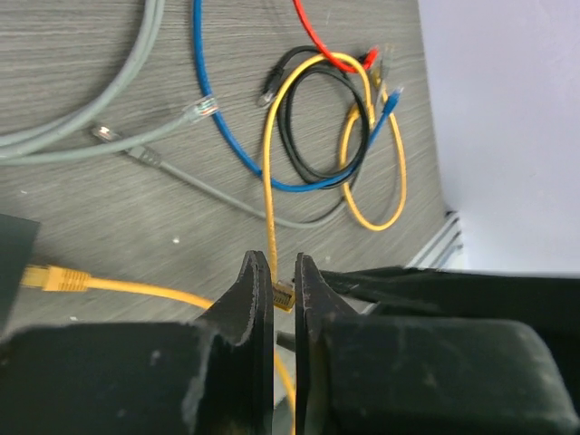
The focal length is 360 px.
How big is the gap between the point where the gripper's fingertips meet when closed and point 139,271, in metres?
0.136

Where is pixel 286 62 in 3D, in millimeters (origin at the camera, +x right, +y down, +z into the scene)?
(-4, -151, 343)

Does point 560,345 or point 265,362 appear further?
point 560,345

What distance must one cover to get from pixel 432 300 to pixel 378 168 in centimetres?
33.9

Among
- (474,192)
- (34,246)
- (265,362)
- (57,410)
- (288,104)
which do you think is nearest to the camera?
(57,410)

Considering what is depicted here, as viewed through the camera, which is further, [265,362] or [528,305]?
[528,305]

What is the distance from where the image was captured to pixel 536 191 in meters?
0.587

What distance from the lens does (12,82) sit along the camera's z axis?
0.188m

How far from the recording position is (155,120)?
24.8 cm

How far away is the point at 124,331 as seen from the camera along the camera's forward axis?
0.034 metres

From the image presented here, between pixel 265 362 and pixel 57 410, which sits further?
pixel 265 362

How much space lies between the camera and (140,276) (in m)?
0.241

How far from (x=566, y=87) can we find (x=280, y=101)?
0.456 m

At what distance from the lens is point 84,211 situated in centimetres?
21.5

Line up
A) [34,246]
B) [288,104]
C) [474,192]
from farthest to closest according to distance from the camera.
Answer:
[474,192] → [288,104] → [34,246]

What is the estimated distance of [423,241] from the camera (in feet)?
1.930

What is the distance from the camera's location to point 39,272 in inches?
7.28

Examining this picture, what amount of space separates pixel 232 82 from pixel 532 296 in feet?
0.847

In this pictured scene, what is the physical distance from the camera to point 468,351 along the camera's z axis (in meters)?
0.033

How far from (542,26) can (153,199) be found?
0.583m

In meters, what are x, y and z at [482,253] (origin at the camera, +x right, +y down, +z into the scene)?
(0.374, 0.066, 0.690)

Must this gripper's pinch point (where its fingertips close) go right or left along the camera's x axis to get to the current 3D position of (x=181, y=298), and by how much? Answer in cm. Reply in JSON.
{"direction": "left", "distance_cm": 6.8}

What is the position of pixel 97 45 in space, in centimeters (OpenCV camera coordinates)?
(-12.0, -10.8, 21.9)

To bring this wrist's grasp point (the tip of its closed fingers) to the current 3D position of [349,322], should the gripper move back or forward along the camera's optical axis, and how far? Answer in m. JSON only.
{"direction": "back", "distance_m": 0.114}

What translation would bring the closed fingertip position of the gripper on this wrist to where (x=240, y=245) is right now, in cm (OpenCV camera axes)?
(-4.0, 0.4, 15.6)

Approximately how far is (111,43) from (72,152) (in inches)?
3.09

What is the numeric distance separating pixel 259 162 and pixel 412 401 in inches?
11.79
